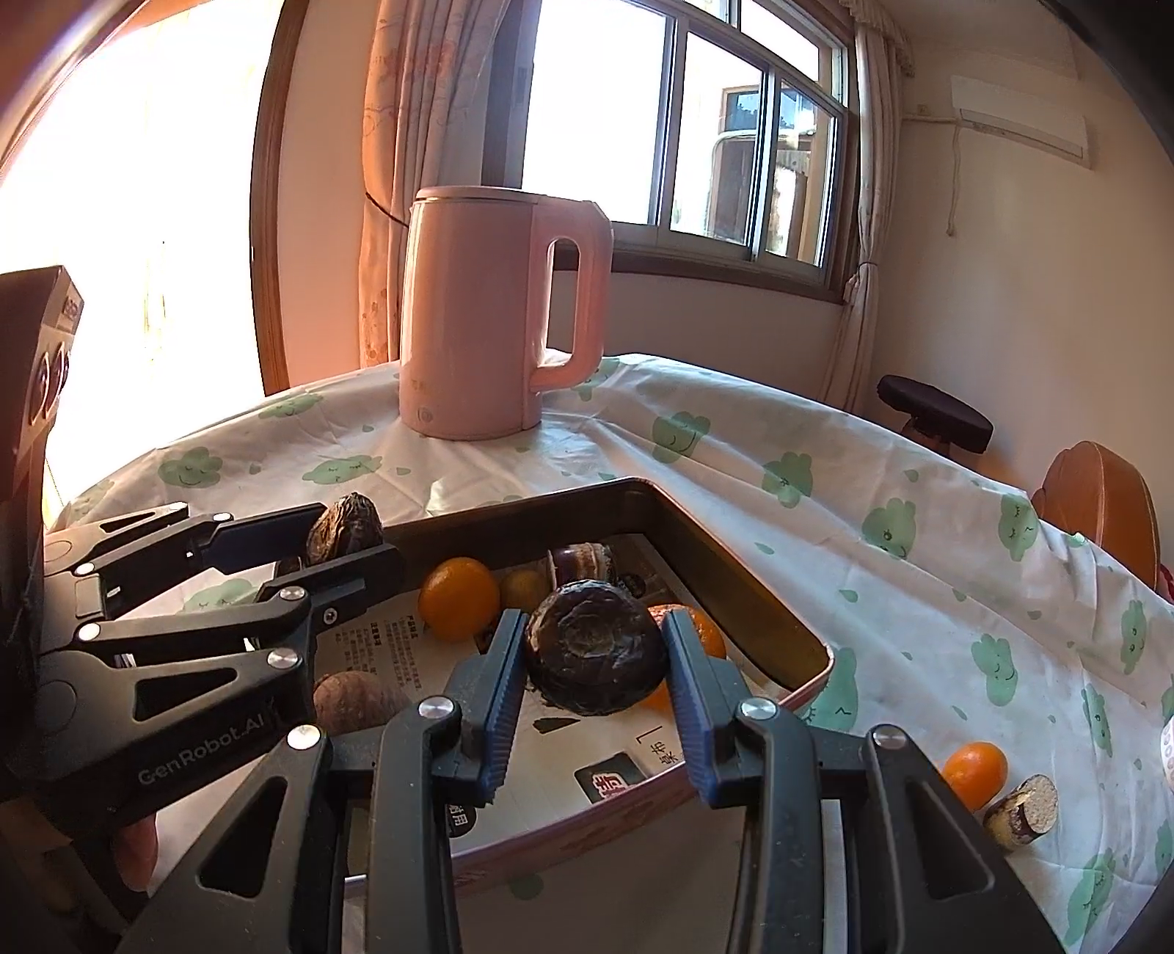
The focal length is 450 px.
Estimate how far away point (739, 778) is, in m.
0.064
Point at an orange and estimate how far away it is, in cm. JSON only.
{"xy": [458, 604], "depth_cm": 18.7}
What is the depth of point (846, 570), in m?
0.262
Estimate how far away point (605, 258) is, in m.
0.313
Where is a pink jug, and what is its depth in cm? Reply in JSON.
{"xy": [475, 372], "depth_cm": 35.2}
